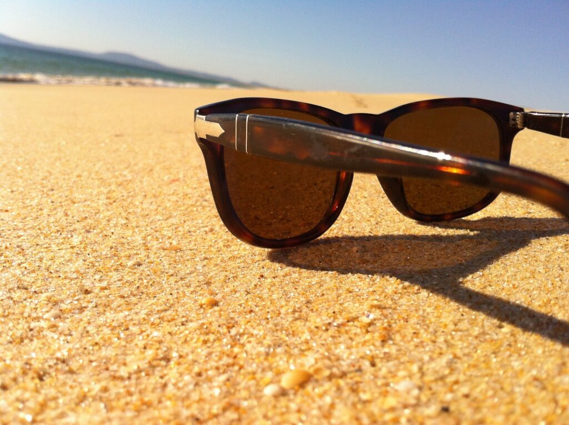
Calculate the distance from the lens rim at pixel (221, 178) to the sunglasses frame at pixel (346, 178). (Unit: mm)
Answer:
43 mm.
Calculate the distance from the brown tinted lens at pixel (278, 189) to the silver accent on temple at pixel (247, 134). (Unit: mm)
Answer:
48 mm.
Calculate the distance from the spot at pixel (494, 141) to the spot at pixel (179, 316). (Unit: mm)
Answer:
147 mm.
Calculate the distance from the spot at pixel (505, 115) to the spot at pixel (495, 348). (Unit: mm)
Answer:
121 mm.
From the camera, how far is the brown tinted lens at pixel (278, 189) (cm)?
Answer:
21.3 cm.
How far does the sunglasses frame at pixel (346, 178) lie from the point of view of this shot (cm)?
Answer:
21.2 cm.
